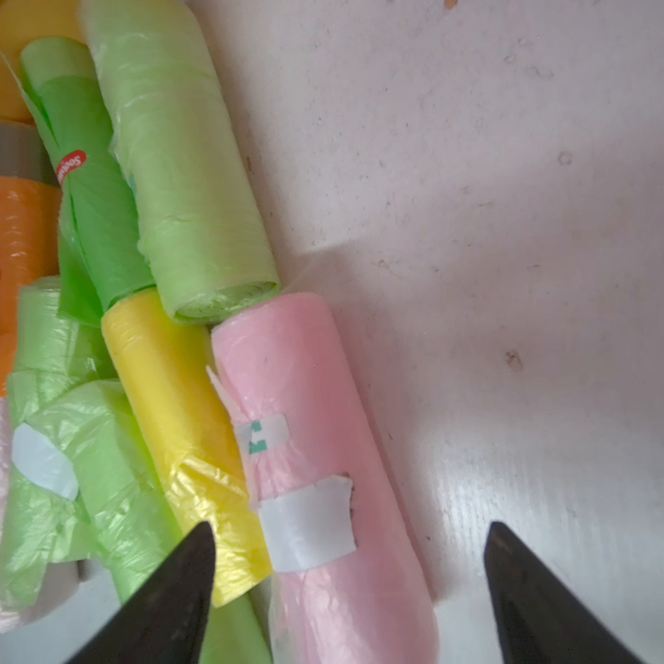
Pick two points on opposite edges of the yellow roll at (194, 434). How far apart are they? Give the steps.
Real span ≈ 13.1 cm
Edge pixels: (139, 292), (253, 585)
Apparent span = √((253 − 139)² + (585 − 292)²) = 314 px
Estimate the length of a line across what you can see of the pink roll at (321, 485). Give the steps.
Real span ≈ 5.0 cm
Edge pixels: (252, 500), (385, 473)
Apparent span = √((385 − 252)² + (500 − 473)²) = 136 px
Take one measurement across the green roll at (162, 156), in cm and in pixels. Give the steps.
Real span ≈ 4.9 cm
Edge pixels: (122, 169), (233, 135)
Apparent span = √((233 − 122)² + (169 − 135)²) = 116 px
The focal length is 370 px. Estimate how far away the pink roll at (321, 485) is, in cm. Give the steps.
Distance from the camera = focal length × real span ÷ apparent span = 370 × 5.0 ÷ 136 = 13.6 cm
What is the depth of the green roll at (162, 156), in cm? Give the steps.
Distance from the camera = focal length × real span ÷ apparent span = 370 × 4.9 ÷ 116 = 15.6 cm
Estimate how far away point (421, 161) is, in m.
0.156
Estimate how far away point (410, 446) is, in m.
0.161
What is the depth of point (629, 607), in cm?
13.0
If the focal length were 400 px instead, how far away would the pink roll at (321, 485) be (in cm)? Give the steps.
Distance from the camera = focal length × real span ÷ apparent span = 400 × 5.0 ÷ 136 = 14.7 cm
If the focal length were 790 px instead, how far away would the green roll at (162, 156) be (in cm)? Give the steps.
Distance from the camera = focal length × real span ÷ apparent span = 790 × 4.9 ÷ 116 = 33.4 cm
